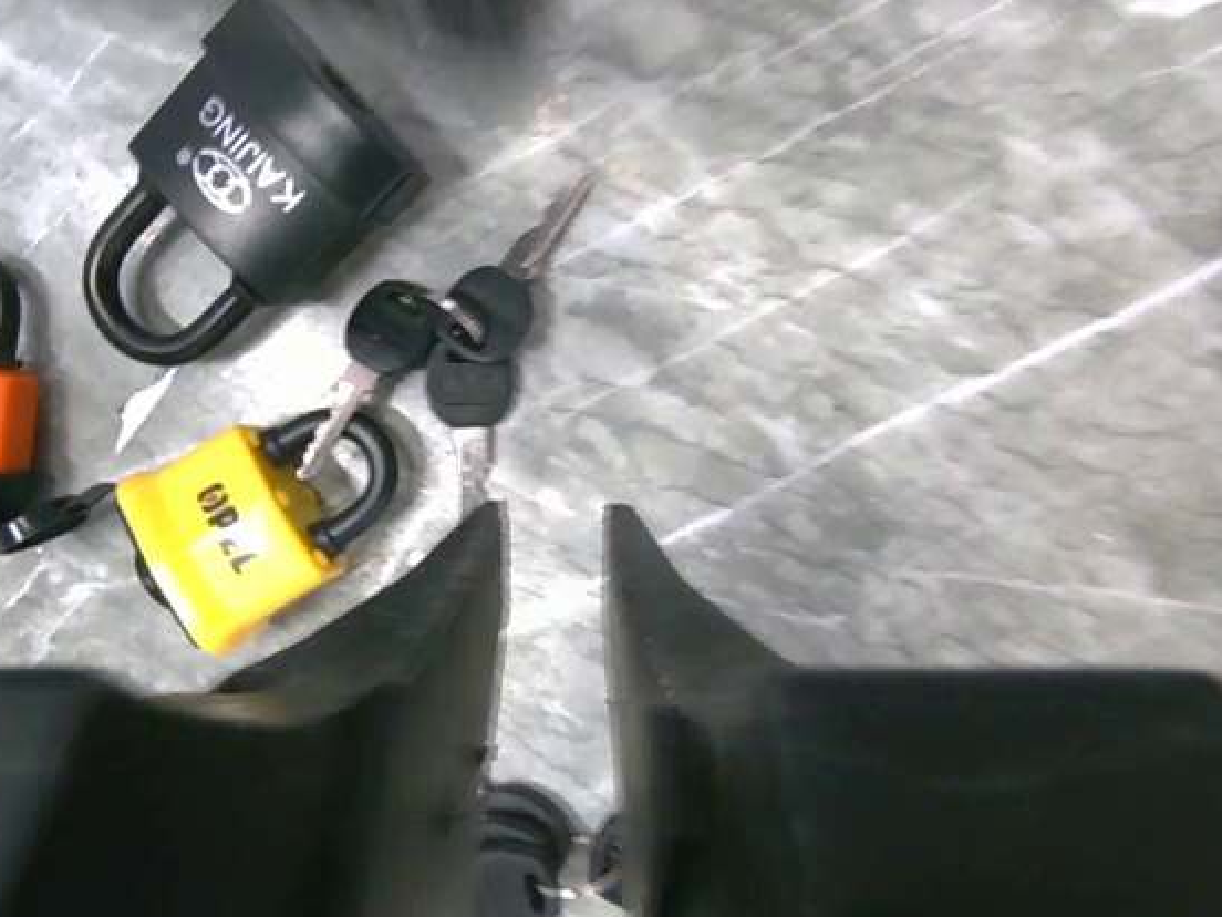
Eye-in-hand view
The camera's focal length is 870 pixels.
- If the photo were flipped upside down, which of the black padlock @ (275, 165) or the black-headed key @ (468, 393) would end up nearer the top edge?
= the black-headed key
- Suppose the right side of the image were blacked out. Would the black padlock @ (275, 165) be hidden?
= no
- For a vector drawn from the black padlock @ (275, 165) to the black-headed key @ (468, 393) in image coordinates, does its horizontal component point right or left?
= right
